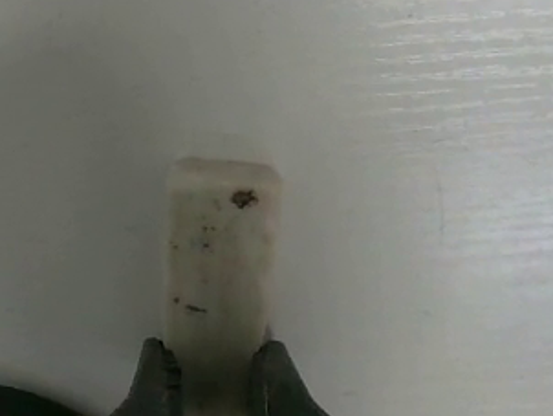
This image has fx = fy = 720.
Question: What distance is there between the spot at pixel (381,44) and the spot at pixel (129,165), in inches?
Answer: Straight line: 2.0 inches.

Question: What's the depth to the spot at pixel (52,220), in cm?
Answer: The camera is 13.8 centimeters from the spot at pixel (52,220).

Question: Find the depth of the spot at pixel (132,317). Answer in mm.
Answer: 147 millimeters.

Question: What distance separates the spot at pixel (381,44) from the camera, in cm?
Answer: About 12.6 centimeters from the camera.

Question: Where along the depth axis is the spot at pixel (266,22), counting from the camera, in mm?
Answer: 124 millimeters from the camera.

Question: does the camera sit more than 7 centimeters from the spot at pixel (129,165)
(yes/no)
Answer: Yes.

